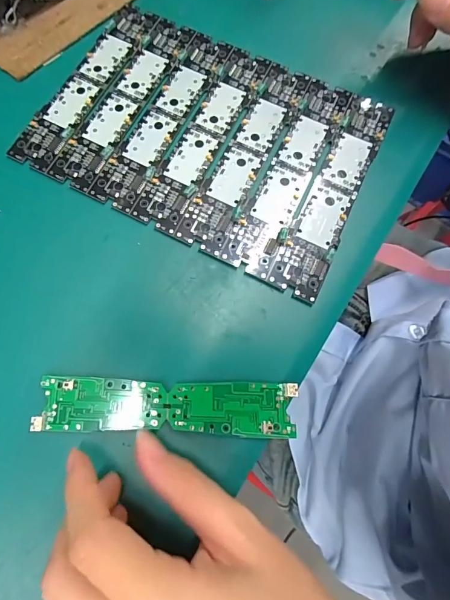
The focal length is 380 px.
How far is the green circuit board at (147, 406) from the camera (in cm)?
18.8
